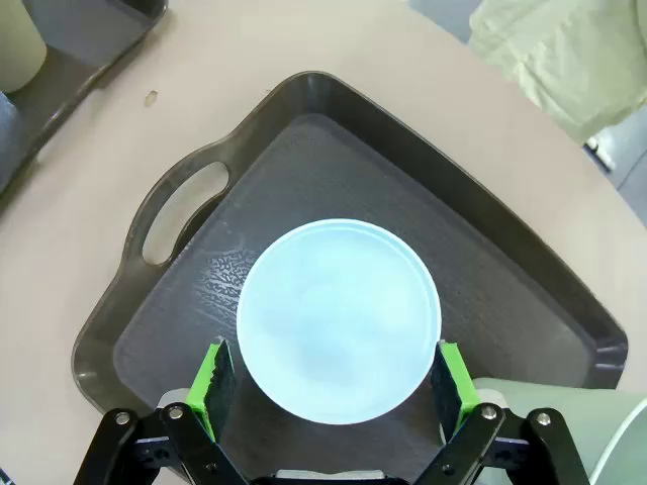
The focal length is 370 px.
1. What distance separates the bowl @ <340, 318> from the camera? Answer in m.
Approx. 0.19 metres.
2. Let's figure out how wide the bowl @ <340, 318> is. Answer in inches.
Approx. 4 inches.
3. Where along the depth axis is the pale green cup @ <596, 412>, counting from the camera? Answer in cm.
Approx. 12 centimetres.
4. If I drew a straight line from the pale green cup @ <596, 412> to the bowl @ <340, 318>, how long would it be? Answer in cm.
Approx. 14 centimetres.
